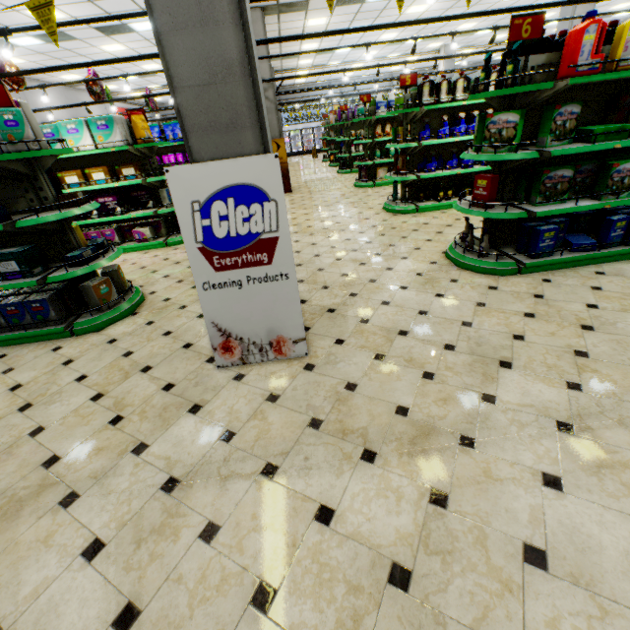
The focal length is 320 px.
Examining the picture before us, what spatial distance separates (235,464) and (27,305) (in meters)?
3.33

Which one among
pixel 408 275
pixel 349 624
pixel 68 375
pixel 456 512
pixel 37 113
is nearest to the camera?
pixel 349 624

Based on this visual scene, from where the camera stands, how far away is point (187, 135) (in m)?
2.58

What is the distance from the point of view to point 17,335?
3672mm

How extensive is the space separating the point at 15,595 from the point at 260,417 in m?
1.46

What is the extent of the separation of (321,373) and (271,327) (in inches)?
23.8

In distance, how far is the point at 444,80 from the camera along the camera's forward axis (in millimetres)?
5957

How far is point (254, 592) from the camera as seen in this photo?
4.75ft

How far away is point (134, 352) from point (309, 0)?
36.9 ft

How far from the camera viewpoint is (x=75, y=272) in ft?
11.6

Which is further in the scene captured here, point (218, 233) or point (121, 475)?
point (218, 233)

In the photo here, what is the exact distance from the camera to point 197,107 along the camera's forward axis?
2.49 metres

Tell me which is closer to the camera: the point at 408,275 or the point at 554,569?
the point at 554,569

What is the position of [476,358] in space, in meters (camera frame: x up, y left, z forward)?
(-0.37, -1.35, 2.63)

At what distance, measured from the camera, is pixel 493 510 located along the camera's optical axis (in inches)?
64.1

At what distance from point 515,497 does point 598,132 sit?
3.67 m

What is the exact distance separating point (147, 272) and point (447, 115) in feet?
21.7

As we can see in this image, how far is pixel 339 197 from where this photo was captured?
9.30 meters

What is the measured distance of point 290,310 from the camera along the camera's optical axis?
277cm

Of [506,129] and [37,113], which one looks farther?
[37,113]

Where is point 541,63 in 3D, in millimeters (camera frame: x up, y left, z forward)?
(2595, -2341, 3250)

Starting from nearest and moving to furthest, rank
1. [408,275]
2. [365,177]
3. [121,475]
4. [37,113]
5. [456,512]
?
[456,512], [121,475], [408,275], [365,177], [37,113]

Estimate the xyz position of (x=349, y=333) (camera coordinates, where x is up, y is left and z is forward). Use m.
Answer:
(-0.18, -0.35, 3.16)
